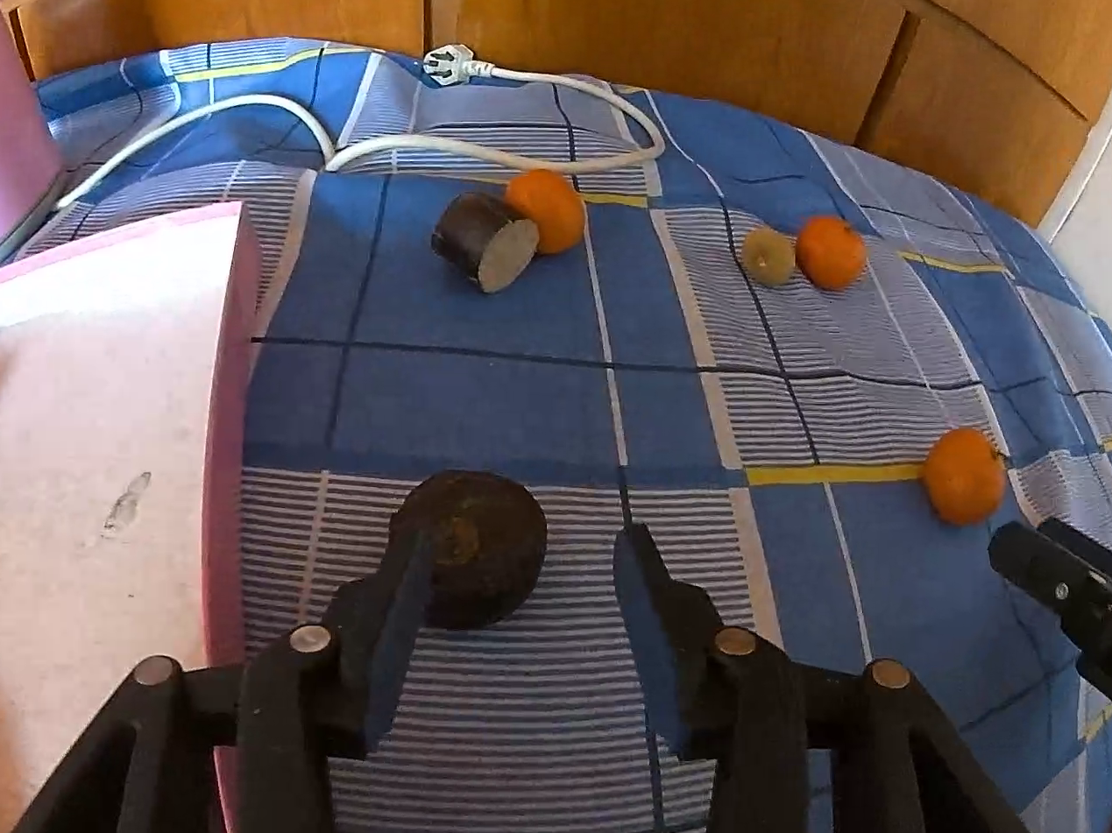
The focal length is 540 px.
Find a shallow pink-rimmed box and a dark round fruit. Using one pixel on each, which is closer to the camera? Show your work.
Shallow pink-rimmed box: pixel (74, 391), depth ≈ 15.4 cm
Dark round fruit: pixel (482, 521), depth ≈ 12.9 cm
Depths: 12.9 < 15.4
Closer to the camera: dark round fruit
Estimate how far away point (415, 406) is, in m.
0.17
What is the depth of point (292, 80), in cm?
30.2
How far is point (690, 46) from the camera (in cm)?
33.2
